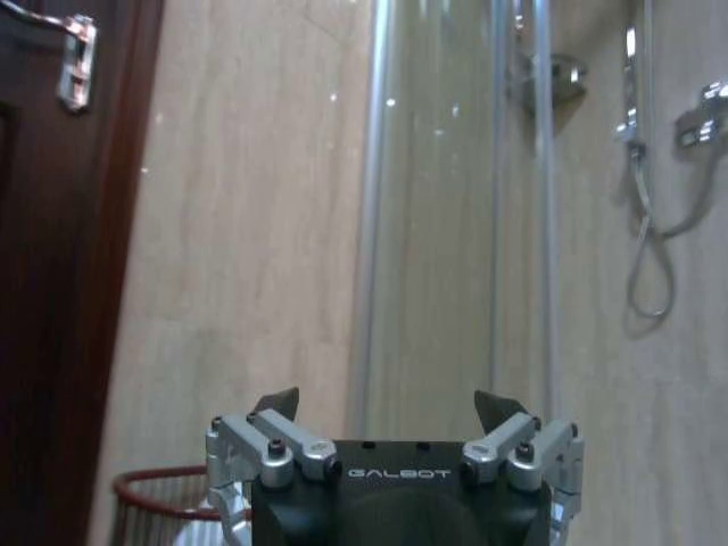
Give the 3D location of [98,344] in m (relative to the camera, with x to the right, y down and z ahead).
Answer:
(-0.416, 0.078, 0.564)

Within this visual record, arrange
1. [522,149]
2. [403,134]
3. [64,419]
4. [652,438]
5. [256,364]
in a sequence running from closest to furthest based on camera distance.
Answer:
[64,419], [522,149], [256,364], [403,134], [652,438]

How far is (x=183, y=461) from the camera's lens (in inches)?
25.09

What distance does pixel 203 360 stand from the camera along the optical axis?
672 mm

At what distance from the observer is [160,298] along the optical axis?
2.090 ft

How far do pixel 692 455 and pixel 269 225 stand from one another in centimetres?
120.2

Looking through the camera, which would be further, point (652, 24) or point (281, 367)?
point (652, 24)

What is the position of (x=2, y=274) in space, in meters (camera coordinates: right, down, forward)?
(-0.585, -0.002, 0.590)

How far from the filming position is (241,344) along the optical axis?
2.353 feet

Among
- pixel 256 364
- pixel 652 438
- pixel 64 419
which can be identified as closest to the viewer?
pixel 64 419

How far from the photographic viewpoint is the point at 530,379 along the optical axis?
1.947 ft

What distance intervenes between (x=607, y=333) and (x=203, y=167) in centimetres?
124.0

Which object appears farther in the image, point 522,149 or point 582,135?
point 582,135

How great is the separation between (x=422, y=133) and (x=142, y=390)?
2.189 feet

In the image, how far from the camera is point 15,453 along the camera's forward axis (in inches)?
22.98

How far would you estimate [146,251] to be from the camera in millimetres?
629

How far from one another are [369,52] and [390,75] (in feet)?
0.286

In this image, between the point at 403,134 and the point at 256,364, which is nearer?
the point at 256,364

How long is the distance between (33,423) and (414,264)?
0.698 metres

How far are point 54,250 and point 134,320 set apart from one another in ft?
0.571

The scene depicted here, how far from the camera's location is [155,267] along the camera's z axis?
25.03 inches

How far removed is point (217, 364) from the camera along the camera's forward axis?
687 mm

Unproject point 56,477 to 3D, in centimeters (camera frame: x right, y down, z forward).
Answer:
(-44.8, 21.5, 52.7)
